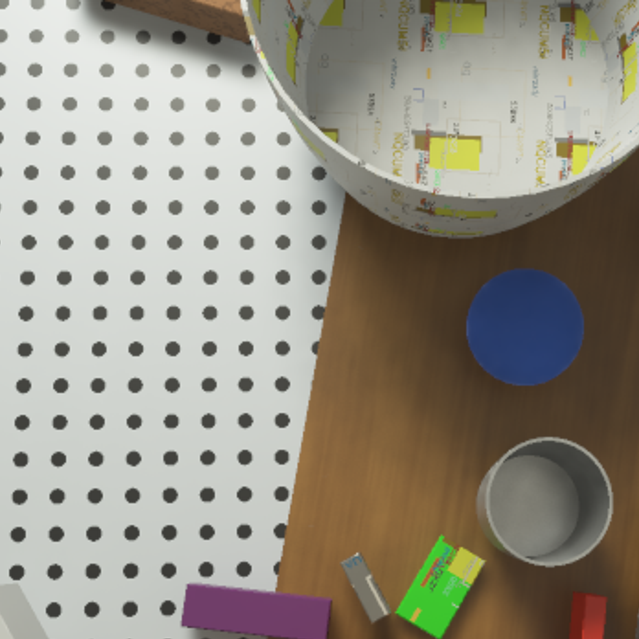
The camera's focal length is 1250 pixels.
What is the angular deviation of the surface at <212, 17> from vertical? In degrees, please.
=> 0 degrees.
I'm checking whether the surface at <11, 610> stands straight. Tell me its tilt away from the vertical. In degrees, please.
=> 0 degrees.
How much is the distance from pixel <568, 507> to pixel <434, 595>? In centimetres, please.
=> 9.3 centimeters.
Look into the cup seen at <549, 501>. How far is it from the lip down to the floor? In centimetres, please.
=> 8.3 centimeters.
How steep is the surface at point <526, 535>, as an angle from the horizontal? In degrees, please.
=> 0 degrees.
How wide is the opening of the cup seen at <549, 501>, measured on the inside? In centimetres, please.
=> 6.2 centimeters.
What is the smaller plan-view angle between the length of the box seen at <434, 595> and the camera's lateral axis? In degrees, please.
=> 58 degrees.
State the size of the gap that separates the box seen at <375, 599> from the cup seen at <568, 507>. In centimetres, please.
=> 6.6 centimeters.
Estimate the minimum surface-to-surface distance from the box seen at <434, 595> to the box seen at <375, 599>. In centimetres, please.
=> 0.4 centimeters.
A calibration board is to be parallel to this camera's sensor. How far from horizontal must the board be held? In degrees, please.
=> 10 degrees.
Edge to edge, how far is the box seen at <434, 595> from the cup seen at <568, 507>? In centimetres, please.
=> 1.0 centimeters.
